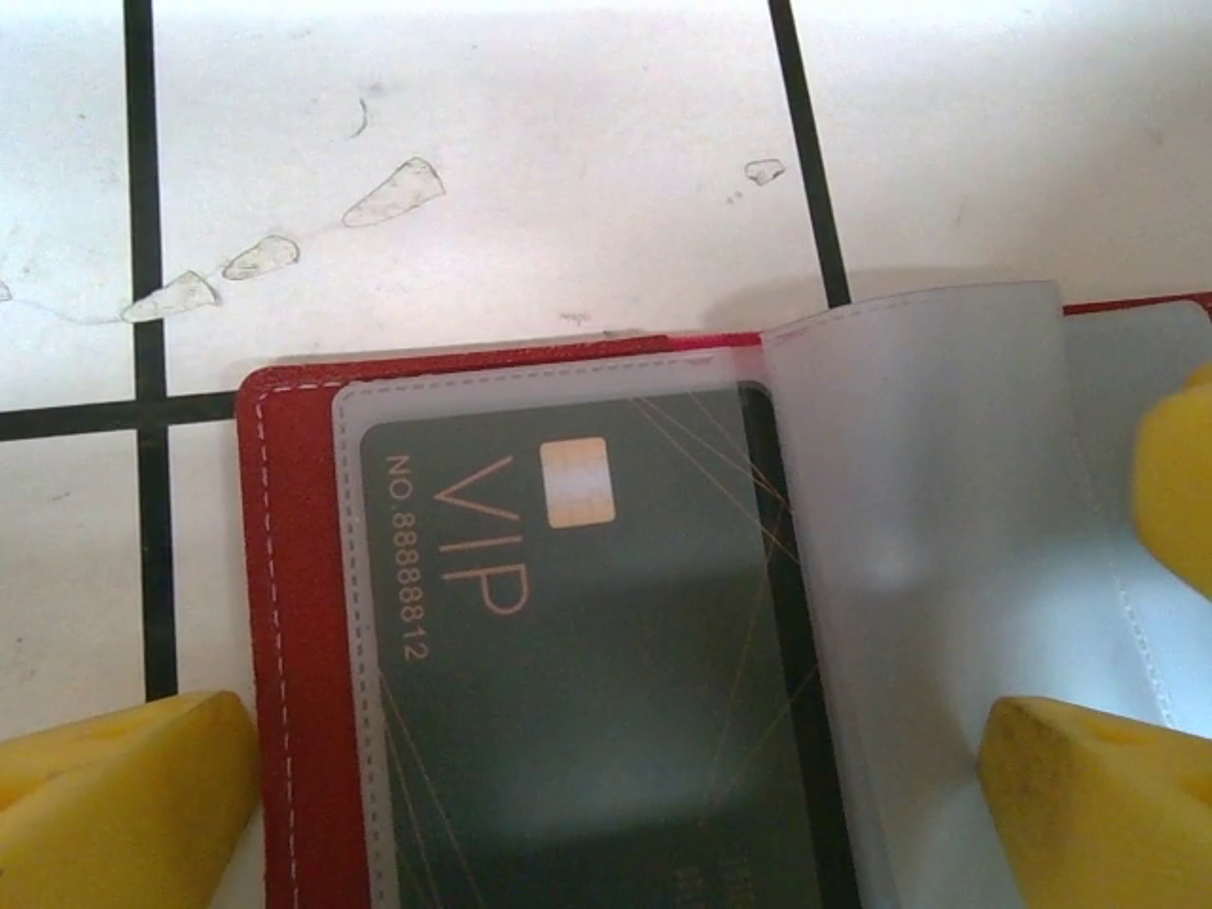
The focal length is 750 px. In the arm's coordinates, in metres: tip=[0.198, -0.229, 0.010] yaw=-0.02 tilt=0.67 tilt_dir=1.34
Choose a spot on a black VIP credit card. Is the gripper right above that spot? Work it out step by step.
Black VIP credit card: at (588, 644)
Spot straight below the gripper: (613, 731)
Error right in the image ≈ -0.004 m
Error up in the image ≈ 0.011 m
Image right, in the arm's axes = (cos(yaw), sin(yaw)) = (cos(-0.02), sin(-0.02)) = (1.000, -0.020)
Image up, in the arm's axes = (-sin(yaw), cos(yaw)) = (0.020, 1.000)
Move = error right × image right + error up × image up = -0.004 × (1.000, -0.020) + 0.011 × (0.020, 1.000) = (-0.004, 0.011) m
Goal = tip + move = (0.198, -0.229) + (-0.004, 0.011) = (0.194, -0.218) m
Distance to move = √((-0.004)² + 0.011²) = 0.012 m
Lined up (within 0.02 m)? 0.012 < 0.02, so yes
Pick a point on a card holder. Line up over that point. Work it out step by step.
Card holder: at (303, 625)
Spot straight below the gripper: (613, 731)
Error right in the image ≈ -0.038 m
Error up in the image ≈ 0.013 m
Image right, in the arm's axes = (cos(yaw), sin(yaw)) = (cos(-0.02), sin(-0.02)) = (1.000, -0.020)
Image up, in the arm's axes = (-sin(yaw), cos(yaw)) = (0.020, 1.000)
Move = error right × image right + error up × image up = -0.038 × (1.000, -0.020) + 0.013 × (0.020, 1.000) = (-0.038, 0.014) m
Goal = tip + move = (0.198, -0.229) + (-0.038, 0.014) = (0.160, -0.215) m
Distance to move = √((-0.038)² + 0.014²) = 0.040 m
Lined up to begin with (within 0.02 m)? 0.040 ≥ 0.02, so no
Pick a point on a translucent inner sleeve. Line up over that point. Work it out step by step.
Translucent inner sleeve: at (947, 512)
Spot straight below the gripper: (613, 731)
Error right in the image ≈ 0.042 m
Error up in the image ≈ 0.028 m
Image right, in the arm's axes = (cos(yaw), sin(yaw)) = (cos(-0.02), sin(-0.02)) = (1.000, -0.020)
Image up, in the arm's axes = (-sin(yaw), cos(yaw)) = (0.020, 1.000)
Move = error right × image right + error up × image up = 0.042 × (1.000, -0.020) + 0.028 × (0.020, 1.000) = (0.043, 0.027) m
Goal = tip + move = (0.198, -0.229) + (0.043, 0.027) = (0.241, -0.202) m
Distance to move = √(0.043² + 0.027²) = 0.051 m
Lined up to begin with (within 0.02 m)? 0.051 ≥ 0.02, so no
